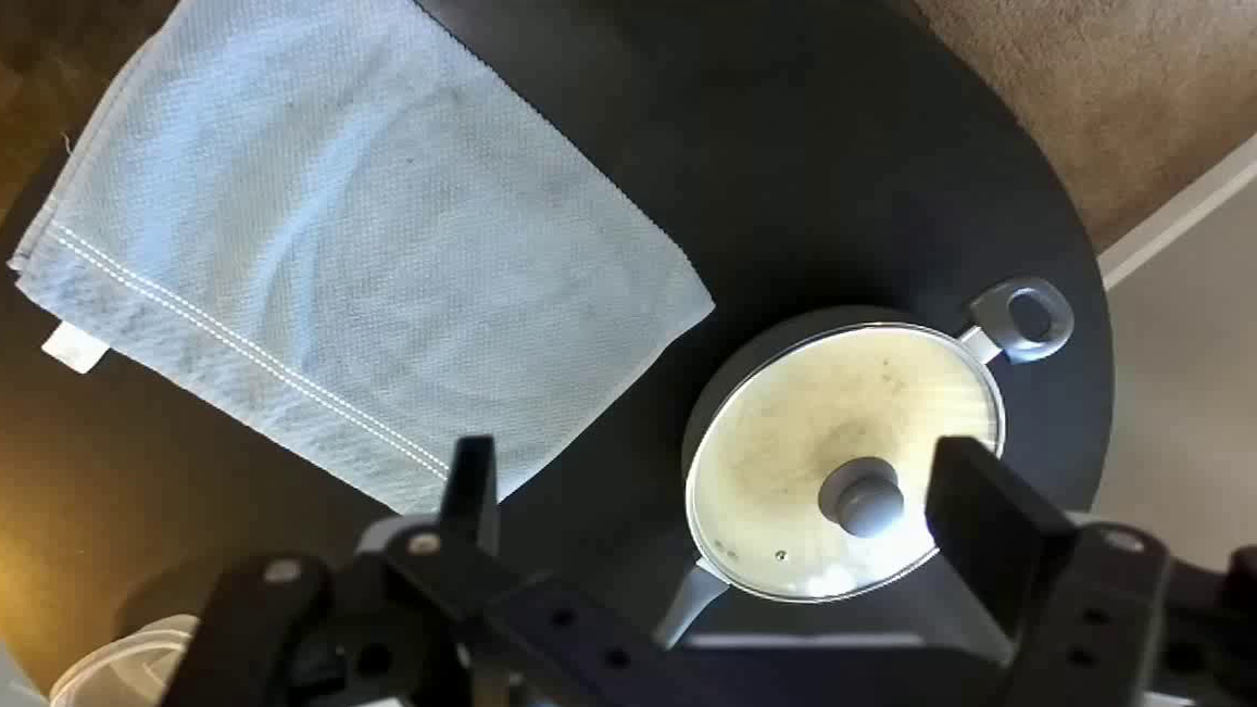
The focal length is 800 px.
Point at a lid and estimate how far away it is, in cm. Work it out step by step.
Location: (815, 452)
Opposite edges: (754, 592), (925, 328)
Size in pixels = √((925 − 754)² + (592 − 328)²) = 315 px
Real size ≈ 27.6 cm
Depth = focal length × real size ÷ size in pixels = 800 × 27.6 ÷ 315 = 70.1 cm
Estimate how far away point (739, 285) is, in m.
0.648
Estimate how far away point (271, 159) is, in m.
0.563
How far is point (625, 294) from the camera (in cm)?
63.9
